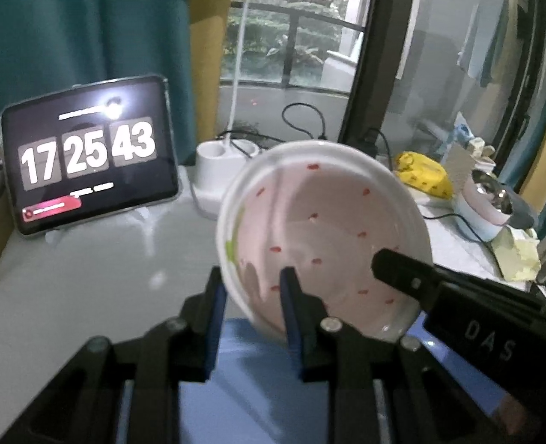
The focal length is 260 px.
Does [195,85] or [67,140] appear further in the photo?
[195,85]

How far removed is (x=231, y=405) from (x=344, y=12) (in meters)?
0.654

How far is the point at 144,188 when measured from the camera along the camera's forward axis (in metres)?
0.318

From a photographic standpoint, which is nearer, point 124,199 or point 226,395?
point 226,395

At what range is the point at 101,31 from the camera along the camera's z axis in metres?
0.229

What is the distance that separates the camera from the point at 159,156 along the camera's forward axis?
32.1 centimetres

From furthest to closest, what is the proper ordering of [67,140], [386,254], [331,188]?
[67,140] > [331,188] > [386,254]

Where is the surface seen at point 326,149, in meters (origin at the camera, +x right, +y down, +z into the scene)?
(0.033, -0.044, 0.154)

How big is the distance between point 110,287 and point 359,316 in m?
0.246

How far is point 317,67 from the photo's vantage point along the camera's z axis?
487mm

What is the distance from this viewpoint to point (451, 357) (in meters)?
0.230

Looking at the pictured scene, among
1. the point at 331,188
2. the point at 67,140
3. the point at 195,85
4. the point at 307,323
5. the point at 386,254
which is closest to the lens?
the point at 307,323

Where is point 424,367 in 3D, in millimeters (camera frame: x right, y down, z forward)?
(45, 43, 59)

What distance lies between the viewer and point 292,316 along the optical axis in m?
0.092

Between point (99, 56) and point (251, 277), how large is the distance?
370 millimetres

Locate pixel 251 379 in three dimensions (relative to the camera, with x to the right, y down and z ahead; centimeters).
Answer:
(-1.6, 13.6, 19.7)

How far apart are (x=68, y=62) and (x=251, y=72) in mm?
343

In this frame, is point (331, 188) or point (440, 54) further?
point (440, 54)

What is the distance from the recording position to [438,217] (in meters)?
0.438

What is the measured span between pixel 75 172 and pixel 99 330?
19.8 cm

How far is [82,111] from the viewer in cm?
24.6

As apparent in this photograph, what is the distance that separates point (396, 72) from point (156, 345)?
640 millimetres

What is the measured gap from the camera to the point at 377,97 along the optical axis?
50.1cm
